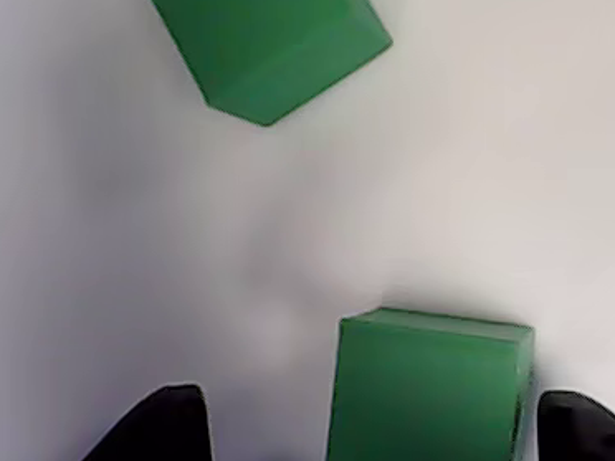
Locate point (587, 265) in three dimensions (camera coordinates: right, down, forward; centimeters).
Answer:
(3.5, 0.4, 11.1)

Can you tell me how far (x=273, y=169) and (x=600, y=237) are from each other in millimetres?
44

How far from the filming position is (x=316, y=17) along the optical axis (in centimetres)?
9.8

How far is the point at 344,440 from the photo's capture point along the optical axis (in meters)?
0.10

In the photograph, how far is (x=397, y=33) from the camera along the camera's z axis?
0.384 ft

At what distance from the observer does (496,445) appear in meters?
0.10

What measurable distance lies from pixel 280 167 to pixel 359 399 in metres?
0.04

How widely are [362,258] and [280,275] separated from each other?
0.01m

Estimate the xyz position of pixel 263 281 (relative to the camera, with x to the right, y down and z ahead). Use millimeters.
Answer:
(-6, 7, 123)

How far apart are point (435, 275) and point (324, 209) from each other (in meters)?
0.02

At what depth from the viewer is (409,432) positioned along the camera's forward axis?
0.10 meters

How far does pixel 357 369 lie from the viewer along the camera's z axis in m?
0.10

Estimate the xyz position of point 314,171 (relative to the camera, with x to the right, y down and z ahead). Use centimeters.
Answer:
(0.1, -0.8, 12.1)

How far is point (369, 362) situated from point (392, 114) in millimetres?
34

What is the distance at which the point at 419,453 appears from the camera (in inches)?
3.91

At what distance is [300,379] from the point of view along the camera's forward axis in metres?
0.12

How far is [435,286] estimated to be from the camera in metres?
0.12

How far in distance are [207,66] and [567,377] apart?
0.06 metres
